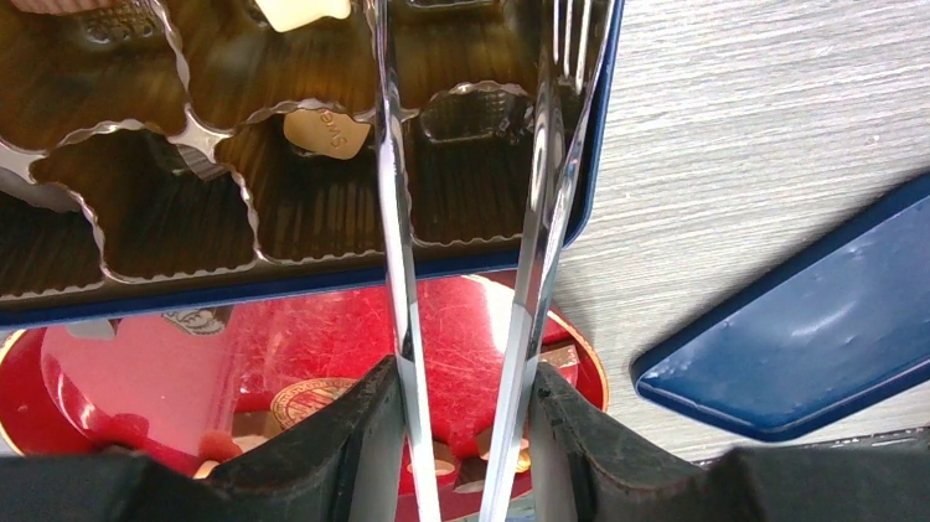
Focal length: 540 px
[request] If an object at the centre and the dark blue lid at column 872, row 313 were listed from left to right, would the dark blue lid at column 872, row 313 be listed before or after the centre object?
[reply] after
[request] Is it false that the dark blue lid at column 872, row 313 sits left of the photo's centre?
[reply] yes
